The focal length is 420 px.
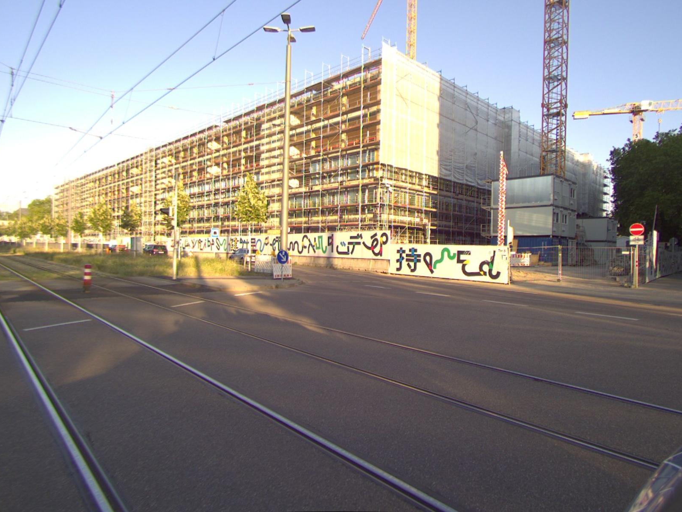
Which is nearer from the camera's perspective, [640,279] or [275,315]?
[275,315]

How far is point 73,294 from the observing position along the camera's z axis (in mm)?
11909

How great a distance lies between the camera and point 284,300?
11.7 metres

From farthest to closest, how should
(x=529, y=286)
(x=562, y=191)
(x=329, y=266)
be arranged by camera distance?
(x=562, y=191) → (x=329, y=266) → (x=529, y=286)

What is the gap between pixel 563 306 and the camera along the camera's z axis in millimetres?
12333

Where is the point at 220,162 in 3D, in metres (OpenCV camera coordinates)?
(-20.98, -15.58, 73.09)

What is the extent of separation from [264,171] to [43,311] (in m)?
52.4

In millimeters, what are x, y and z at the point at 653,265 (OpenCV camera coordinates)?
(18052, 496, 24603)

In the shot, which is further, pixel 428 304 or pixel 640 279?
pixel 640 279

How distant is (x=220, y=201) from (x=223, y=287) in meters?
54.0

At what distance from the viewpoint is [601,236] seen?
171 feet

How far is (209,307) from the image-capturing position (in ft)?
32.8

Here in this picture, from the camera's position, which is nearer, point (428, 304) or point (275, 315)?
point (275, 315)

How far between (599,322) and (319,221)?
141 feet

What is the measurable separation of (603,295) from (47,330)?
19388 mm

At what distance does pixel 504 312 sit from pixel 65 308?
1039 cm

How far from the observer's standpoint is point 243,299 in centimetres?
1148

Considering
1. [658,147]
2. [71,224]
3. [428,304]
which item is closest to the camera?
[428,304]

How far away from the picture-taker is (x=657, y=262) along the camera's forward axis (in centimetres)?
2604

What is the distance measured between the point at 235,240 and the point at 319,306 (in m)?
42.8

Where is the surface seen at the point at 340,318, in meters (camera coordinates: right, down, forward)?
(0.00, 1.27, 9.03)

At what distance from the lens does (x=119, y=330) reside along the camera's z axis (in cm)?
746

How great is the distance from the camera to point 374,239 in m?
31.3
